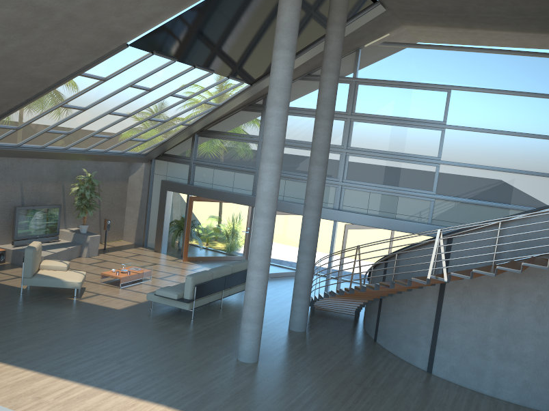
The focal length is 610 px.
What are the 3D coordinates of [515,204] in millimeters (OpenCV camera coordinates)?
(5926, -25, 14745)

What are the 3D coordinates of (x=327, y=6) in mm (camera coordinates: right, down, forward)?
(1085, -4044, 12381)

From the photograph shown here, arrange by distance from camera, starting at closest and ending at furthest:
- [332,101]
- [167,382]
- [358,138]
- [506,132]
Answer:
[167,382]
[332,101]
[506,132]
[358,138]

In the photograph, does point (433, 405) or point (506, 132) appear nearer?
point (433, 405)

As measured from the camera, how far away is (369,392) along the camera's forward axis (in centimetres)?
971

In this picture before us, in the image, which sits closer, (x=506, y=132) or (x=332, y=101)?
(x=332, y=101)

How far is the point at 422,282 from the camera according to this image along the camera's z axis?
9.61 m

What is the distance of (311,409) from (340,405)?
534 mm

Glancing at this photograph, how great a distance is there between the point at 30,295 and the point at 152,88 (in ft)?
17.0

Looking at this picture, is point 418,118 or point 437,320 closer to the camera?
point 437,320

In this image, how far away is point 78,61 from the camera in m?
11.2

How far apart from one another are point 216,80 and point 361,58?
156 inches

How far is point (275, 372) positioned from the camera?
33.2 feet

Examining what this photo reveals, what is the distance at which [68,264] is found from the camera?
1386 centimetres

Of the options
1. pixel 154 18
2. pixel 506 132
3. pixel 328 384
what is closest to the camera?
pixel 328 384

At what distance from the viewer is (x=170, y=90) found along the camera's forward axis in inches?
556

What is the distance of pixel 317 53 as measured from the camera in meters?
14.8

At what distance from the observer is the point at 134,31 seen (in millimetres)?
10754

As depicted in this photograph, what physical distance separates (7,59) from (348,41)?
804 cm

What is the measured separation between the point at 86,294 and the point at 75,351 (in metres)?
3.55

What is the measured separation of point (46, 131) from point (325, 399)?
29.3 feet

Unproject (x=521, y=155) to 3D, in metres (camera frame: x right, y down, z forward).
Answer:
(6.02, -1.22, 14.62)

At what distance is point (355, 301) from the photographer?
1253 cm
